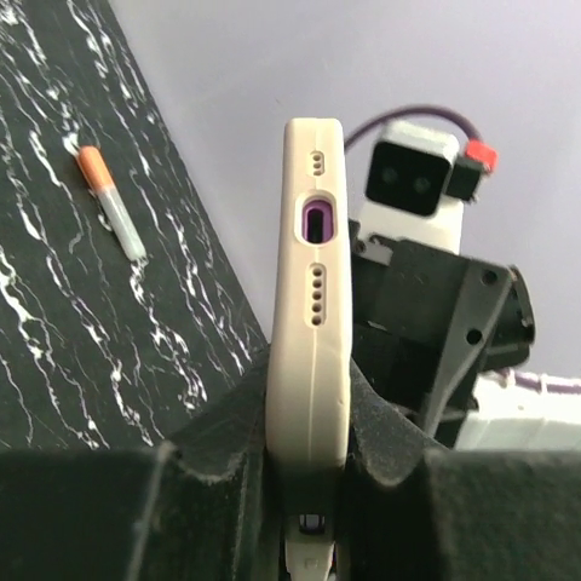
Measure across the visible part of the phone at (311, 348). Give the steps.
Real size ~ 1.3 cm
Opposite edges: (272, 347), (350, 350)
Apparent size = sqrt((350 - 272)**2 + (350 - 347)**2) = 78 px
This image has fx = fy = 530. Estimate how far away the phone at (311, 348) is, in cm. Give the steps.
Depth = focal length * real size / apparent size = 530 * 1.3 / 78 = 8.8 cm
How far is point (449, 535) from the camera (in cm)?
3.2
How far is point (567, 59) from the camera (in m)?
0.65
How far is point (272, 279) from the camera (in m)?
0.79
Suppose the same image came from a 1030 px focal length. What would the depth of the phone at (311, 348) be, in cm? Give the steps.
Depth = focal length * real size / apparent size = 1030 * 1.3 / 78 = 17.2 cm
